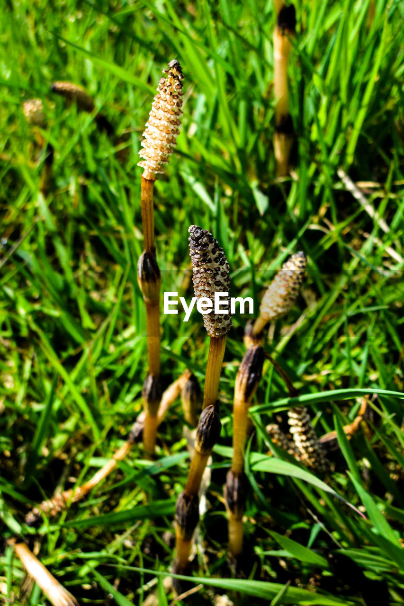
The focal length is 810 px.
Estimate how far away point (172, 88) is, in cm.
20.0
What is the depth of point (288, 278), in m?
0.25
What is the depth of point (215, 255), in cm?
18.0
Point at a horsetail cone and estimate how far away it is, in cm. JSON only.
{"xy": [163, 121], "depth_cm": 20.4}
